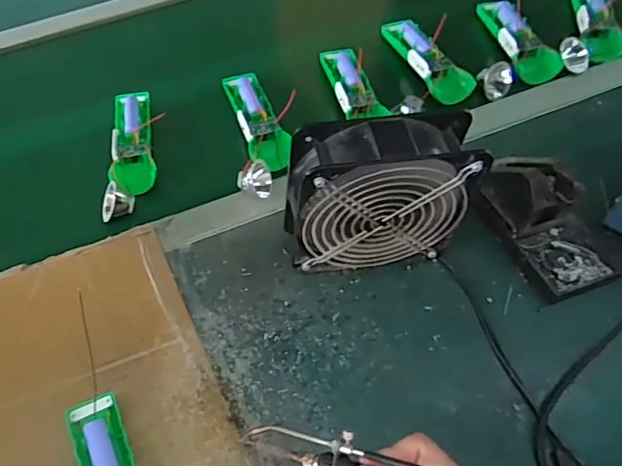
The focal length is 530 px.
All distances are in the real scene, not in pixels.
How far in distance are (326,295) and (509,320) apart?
158mm

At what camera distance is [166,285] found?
493 mm

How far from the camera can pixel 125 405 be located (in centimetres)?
42.1

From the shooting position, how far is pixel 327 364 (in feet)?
1.55

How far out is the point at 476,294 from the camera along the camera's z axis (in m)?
0.53

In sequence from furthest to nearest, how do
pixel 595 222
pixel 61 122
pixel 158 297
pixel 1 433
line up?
pixel 61 122, pixel 595 222, pixel 158 297, pixel 1 433

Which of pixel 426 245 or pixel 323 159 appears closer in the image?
pixel 323 159

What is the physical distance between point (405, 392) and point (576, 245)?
0.21m

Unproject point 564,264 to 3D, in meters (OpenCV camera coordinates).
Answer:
(0.221, 0.030, 0.536)

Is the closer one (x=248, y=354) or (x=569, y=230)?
(x=248, y=354)

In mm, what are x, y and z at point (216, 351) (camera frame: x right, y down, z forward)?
(-86, 107, 466)

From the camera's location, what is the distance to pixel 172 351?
0.46 meters

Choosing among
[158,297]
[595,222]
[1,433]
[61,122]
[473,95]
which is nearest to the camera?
[1,433]

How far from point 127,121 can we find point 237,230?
7.60 inches

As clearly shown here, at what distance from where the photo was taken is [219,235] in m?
0.53

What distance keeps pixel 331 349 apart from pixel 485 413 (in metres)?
0.13

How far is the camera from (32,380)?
1.398 ft

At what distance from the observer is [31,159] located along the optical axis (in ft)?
2.96

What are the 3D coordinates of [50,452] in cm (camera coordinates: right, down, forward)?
(-21.2, 17.9, 39.6)

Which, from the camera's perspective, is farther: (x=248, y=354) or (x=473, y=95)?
(x=473, y=95)

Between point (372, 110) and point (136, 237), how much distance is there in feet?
0.98

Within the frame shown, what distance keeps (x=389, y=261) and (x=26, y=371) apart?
0.35m

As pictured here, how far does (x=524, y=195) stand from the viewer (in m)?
0.53
